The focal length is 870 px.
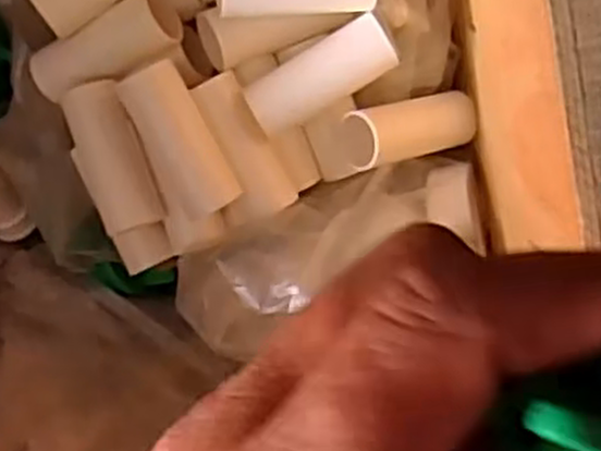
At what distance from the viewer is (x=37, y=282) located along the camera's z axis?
37.9 centimetres

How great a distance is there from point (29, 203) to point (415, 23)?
0.167 m

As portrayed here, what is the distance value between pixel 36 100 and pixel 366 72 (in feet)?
0.420

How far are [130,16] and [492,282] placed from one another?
0.791 ft

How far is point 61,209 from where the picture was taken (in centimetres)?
35.2

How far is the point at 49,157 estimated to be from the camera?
1.134 feet

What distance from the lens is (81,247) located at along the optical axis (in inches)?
14.17

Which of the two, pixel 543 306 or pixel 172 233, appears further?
pixel 172 233

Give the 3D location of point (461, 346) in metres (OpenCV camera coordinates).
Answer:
(0.020, 0.015, 0.107)

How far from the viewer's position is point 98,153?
327 millimetres

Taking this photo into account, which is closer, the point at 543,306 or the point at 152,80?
the point at 543,306

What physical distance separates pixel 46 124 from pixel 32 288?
7.8 cm

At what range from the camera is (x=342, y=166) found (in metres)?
0.359

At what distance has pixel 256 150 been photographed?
0.330 metres

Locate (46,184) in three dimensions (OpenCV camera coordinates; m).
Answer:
(-0.101, -0.016, 0.348)

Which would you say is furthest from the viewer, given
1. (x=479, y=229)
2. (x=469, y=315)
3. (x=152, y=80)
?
(x=479, y=229)

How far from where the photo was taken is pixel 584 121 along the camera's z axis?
209 mm

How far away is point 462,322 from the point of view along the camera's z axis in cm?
10.8

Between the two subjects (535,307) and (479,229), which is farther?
(479,229)

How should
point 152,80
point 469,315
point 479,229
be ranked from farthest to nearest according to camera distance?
1. point 479,229
2. point 152,80
3. point 469,315

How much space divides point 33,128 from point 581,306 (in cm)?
27.3

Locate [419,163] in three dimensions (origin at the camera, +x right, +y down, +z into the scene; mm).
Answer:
(50, -25, 361)

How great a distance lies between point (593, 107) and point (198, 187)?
6.15 inches
